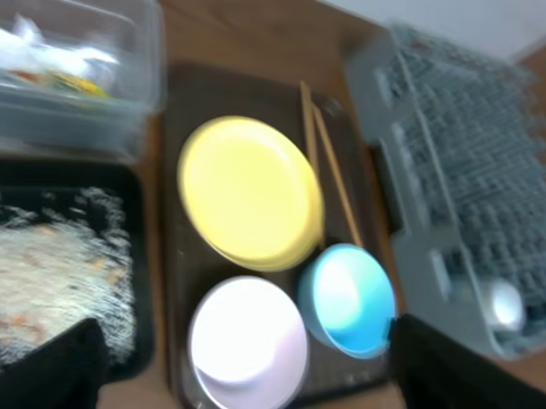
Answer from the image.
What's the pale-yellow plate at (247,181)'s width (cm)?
Somewhere near 19.2 cm.
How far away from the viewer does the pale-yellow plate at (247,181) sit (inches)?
I'd estimate 17.6 in.
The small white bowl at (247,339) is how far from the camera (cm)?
Approximately 37.1 cm.
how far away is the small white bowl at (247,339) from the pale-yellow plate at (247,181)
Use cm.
Close to 18.1 cm.
